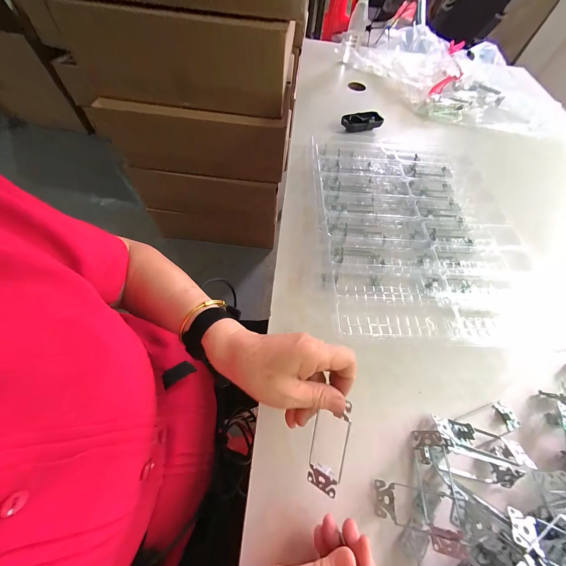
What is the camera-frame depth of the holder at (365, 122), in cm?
64.7
